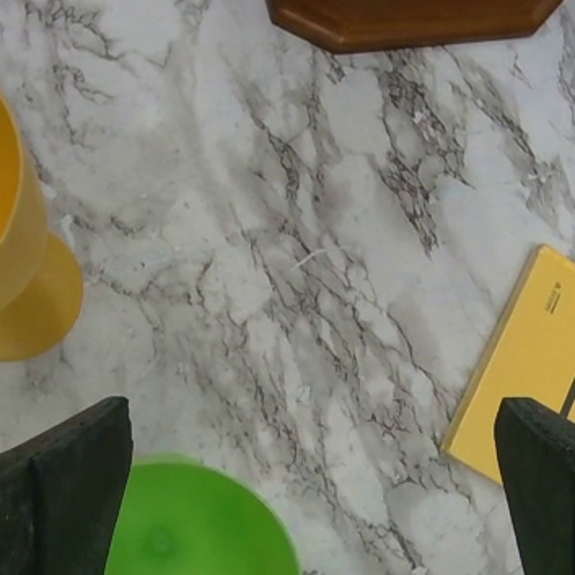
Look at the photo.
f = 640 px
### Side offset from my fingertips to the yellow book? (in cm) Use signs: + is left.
-15.4

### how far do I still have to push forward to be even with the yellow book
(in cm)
16.4

